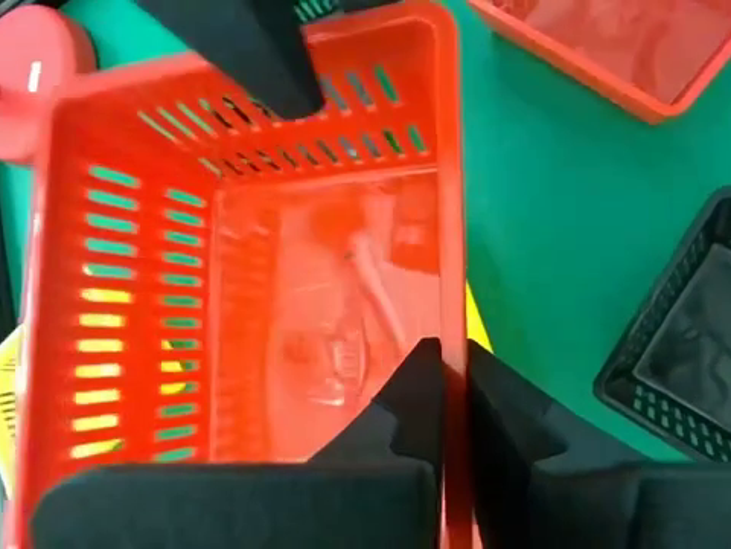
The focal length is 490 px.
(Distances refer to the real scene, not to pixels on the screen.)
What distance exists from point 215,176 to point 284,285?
4.6cm

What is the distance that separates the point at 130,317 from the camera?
0.520 feet

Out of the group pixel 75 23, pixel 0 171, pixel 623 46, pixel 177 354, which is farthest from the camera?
pixel 0 171

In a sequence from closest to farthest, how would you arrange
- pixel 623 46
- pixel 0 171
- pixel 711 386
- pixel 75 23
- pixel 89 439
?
pixel 89 439 < pixel 711 386 < pixel 623 46 < pixel 75 23 < pixel 0 171

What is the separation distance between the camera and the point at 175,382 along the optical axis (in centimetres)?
16.9

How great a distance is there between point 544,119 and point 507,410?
0.874ft

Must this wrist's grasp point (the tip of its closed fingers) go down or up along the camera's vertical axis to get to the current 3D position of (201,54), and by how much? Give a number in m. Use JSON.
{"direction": "up", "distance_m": 0.061}

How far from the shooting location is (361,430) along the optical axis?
0.066 m

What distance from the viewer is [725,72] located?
0.252 metres

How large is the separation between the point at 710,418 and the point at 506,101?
0.216 metres

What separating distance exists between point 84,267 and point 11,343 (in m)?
0.318

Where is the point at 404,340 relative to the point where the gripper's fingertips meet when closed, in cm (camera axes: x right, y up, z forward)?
(-0.7, -0.1, 4.8)

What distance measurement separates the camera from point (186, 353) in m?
0.173

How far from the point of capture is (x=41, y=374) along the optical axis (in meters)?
0.136

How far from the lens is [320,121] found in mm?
144

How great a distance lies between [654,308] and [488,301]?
0.098 metres

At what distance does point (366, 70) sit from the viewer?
0.122m

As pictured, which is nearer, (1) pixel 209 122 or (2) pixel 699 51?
(1) pixel 209 122

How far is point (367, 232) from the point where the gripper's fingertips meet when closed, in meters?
0.069

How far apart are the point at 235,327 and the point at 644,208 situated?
228 millimetres

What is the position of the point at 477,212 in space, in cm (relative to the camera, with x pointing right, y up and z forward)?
(7.1, 3.9, 30.8)

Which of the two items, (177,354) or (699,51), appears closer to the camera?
(177,354)

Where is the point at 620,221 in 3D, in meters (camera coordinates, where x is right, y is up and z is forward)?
(0.146, 0.030, 0.271)

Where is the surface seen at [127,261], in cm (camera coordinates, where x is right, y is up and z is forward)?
(-7.3, 0.4, 15.9)

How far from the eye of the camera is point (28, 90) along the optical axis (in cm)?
46.4

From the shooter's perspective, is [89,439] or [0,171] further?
[0,171]

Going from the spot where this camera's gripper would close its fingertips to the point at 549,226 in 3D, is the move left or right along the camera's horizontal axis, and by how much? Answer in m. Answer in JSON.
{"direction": "right", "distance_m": 0.090}
